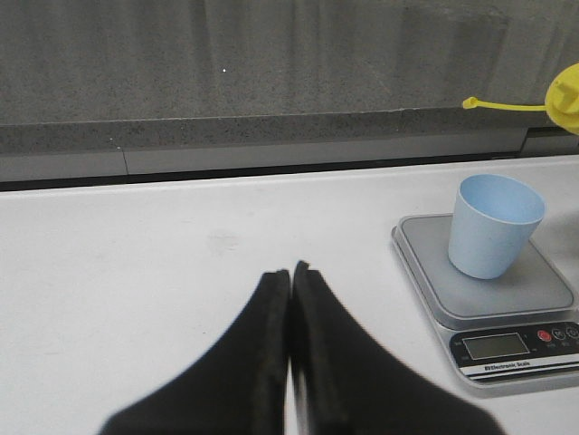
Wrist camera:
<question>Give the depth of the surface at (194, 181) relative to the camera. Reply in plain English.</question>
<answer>Approximately 24.3 inches.</answer>
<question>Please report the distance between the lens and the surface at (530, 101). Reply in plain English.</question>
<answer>Estimated at 25.2 inches.</answer>
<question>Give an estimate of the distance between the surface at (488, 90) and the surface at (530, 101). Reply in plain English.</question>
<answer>2.3 inches or so.</answer>
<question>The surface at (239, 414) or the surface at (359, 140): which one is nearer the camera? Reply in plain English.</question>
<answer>The nearer one is the surface at (239, 414).</answer>
